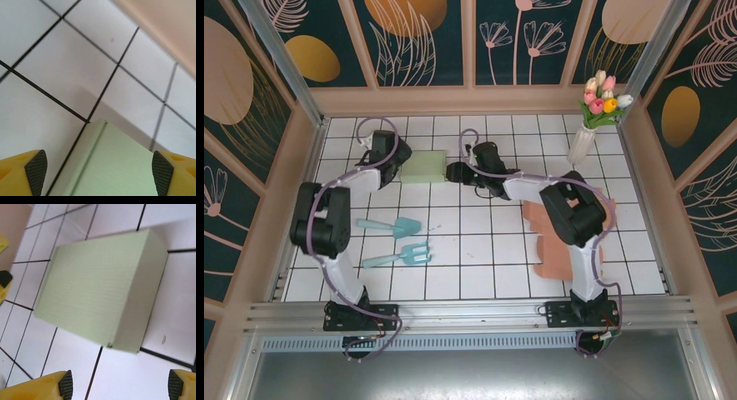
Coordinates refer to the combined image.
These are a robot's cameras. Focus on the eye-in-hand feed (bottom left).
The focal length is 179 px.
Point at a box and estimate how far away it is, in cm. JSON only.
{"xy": [94, 294], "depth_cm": 16.7}
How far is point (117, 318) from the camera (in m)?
0.142
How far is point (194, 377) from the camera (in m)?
0.079
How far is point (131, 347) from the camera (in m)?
0.156
